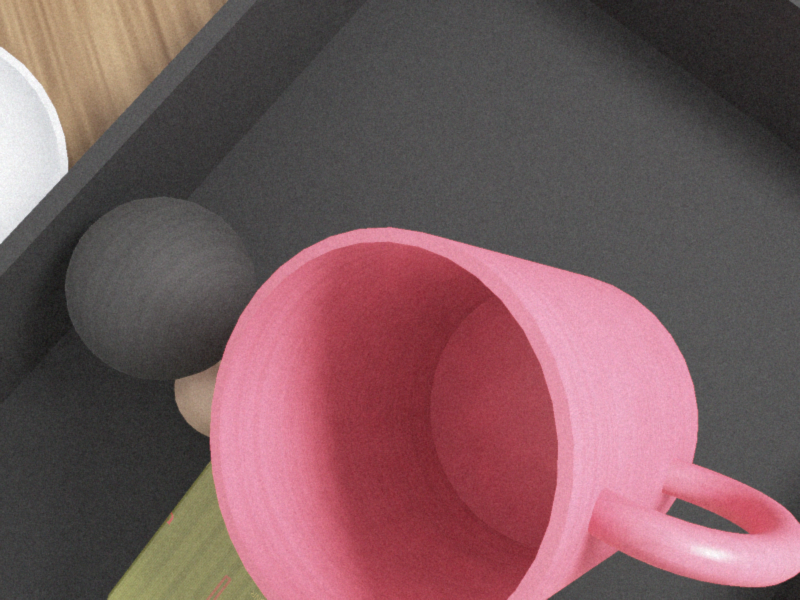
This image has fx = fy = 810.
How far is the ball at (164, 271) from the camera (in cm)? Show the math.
Real span ≈ 6.0 cm
Opposite edges: (114, 368), (199, 205)
Span in the image = sqrt((199 - 114)^2 + (368 - 205)^2) = 184 px
Distance = focal length * real span / span in the image = 810 * 6.0 / 184 = 26.4 cm
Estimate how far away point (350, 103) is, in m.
0.35
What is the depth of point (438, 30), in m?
0.36
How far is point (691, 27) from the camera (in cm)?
32.8
